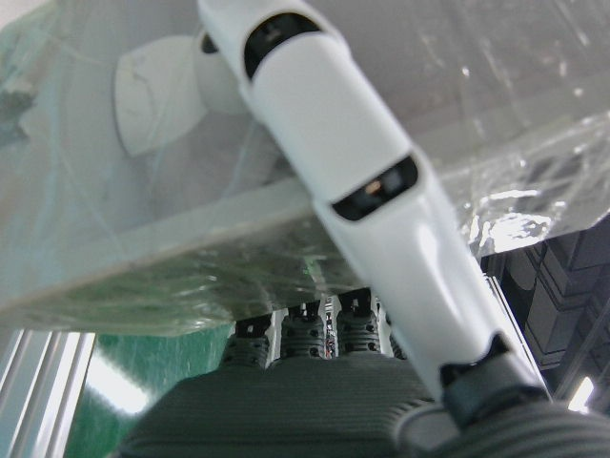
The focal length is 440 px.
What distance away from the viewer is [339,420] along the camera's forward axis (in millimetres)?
93

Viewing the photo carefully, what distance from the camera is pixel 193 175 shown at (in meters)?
0.12

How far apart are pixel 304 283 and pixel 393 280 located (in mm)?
76

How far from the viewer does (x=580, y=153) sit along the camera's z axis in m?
0.10

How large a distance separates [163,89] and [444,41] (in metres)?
0.10

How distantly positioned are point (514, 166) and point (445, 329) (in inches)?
1.72

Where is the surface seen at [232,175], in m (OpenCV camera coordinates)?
(-0.019, -0.015, 0.113)

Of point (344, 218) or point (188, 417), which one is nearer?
point (344, 218)

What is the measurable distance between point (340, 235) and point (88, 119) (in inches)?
4.25

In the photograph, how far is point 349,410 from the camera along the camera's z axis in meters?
0.10

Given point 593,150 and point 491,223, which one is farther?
point 491,223

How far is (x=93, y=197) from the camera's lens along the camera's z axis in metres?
0.14

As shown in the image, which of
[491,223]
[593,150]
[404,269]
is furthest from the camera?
[491,223]

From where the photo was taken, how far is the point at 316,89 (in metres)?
0.08

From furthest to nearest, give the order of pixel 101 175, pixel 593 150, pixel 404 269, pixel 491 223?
pixel 101 175 → pixel 491 223 → pixel 593 150 → pixel 404 269

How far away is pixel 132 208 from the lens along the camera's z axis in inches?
4.78

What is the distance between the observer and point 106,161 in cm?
15.2

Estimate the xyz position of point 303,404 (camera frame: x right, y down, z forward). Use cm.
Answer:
(-0.1, 4.0, 10.3)

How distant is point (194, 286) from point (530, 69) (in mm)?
107

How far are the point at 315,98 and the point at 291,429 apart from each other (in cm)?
6.6

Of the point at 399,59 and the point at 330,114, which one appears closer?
the point at 330,114

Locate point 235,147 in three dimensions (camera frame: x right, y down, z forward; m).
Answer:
(-0.019, -0.023, 0.118)

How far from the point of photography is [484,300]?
0.08 m
